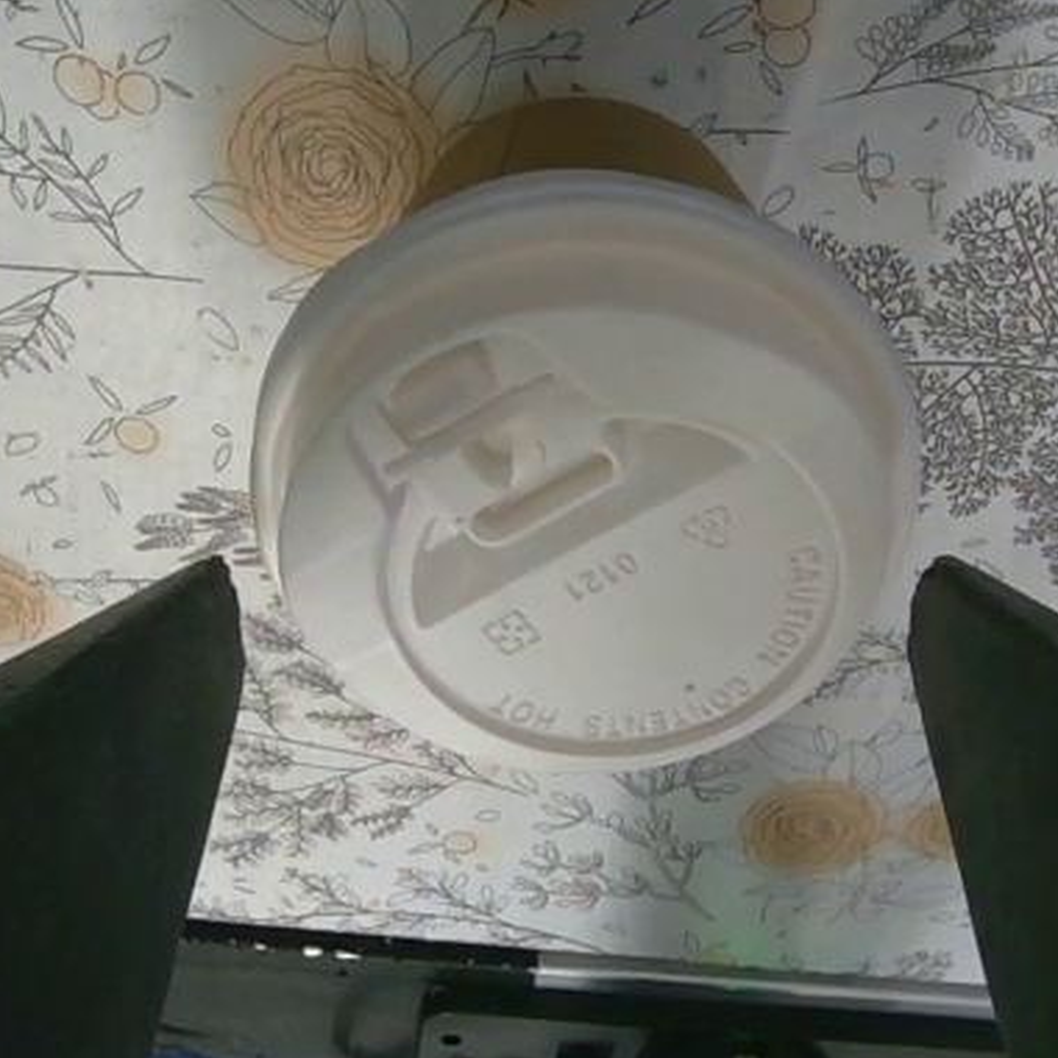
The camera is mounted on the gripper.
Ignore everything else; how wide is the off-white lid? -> 8.4 cm
